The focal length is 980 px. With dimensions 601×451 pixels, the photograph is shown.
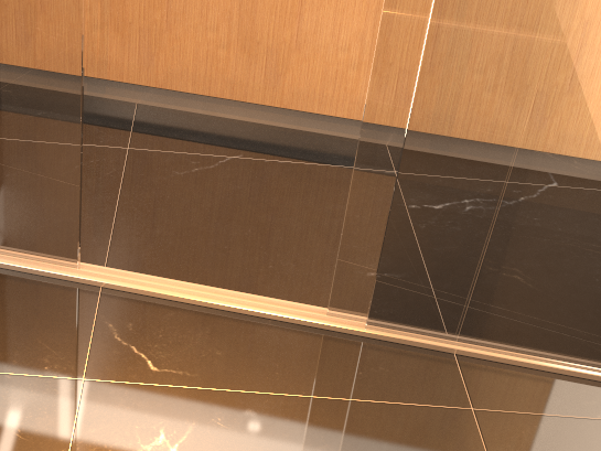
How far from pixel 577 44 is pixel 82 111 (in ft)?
4.10

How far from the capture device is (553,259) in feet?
8.51

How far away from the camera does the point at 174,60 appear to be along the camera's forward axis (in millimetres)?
3774

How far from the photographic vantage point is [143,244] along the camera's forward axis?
303 centimetres

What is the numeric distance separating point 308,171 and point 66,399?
1.52 metres

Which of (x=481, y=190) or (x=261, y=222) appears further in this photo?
(x=261, y=222)

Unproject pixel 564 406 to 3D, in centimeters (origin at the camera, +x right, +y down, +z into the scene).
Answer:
(68, 47, 263)

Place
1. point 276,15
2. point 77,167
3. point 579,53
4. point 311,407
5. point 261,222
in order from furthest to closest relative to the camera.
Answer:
1. point 276,15
2. point 261,222
3. point 77,167
4. point 311,407
5. point 579,53

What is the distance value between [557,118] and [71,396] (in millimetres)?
1359

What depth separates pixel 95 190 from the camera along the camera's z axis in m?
3.28

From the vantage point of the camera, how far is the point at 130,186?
333cm

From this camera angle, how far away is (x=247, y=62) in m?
3.75

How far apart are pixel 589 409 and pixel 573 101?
818mm

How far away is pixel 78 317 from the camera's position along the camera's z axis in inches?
105

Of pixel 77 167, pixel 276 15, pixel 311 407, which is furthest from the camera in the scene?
pixel 276 15

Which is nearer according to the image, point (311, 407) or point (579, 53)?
point (579, 53)

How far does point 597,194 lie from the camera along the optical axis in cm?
249

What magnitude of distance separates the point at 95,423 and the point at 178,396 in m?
0.23

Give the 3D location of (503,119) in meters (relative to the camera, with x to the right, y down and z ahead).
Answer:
(0.49, -0.26, 2.42)

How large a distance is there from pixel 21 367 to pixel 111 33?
1.72m

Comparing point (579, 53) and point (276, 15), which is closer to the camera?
point (579, 53)

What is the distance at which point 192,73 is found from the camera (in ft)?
12.4

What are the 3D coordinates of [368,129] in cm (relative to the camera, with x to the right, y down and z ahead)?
(17, -24, 251)
